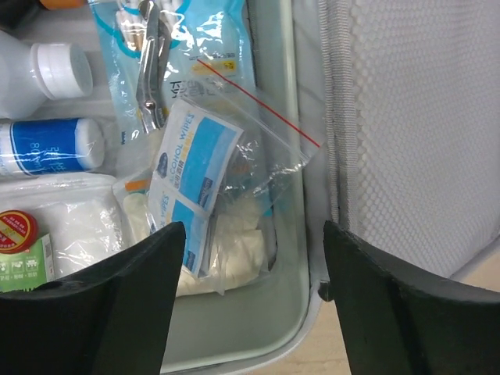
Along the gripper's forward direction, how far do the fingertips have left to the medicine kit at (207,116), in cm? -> ~5.1 cm
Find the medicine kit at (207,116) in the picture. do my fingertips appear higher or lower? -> Lower
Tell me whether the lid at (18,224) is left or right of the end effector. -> Left
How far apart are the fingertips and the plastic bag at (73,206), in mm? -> ~123 mm
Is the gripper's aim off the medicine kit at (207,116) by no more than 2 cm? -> No
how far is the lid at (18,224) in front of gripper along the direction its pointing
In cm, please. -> ~1.8 cm
